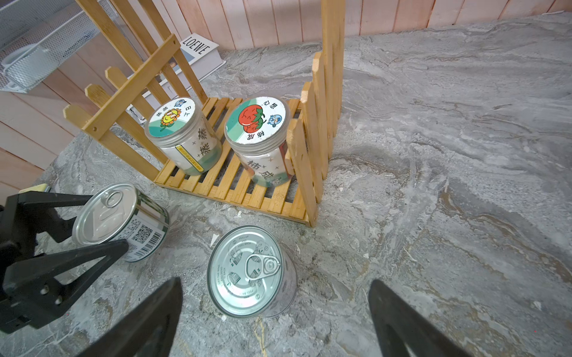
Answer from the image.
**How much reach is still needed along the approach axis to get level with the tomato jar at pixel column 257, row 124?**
About 0.176 metres.

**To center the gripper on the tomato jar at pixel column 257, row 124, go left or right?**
The answer is left.

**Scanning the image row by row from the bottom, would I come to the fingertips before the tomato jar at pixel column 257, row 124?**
Yes.

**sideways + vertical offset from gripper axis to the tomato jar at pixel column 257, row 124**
Go 0.023 metres left and 0.033 metres up.

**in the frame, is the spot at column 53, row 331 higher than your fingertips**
No.

